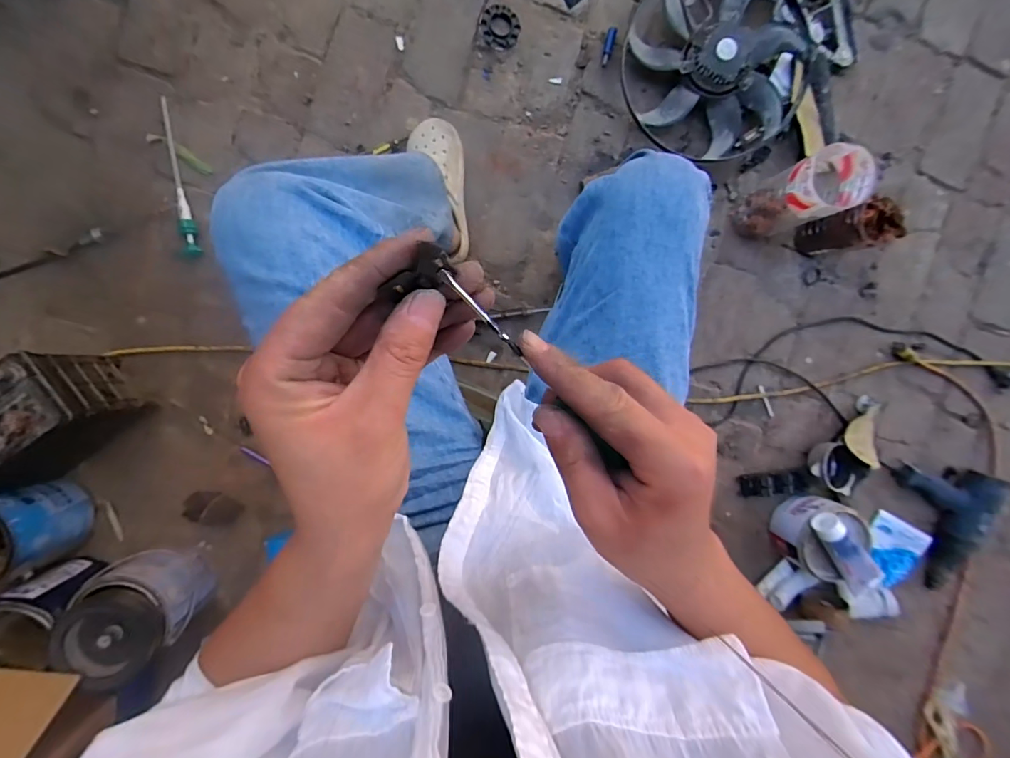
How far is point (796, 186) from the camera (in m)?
0.771
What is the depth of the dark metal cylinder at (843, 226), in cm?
87.4
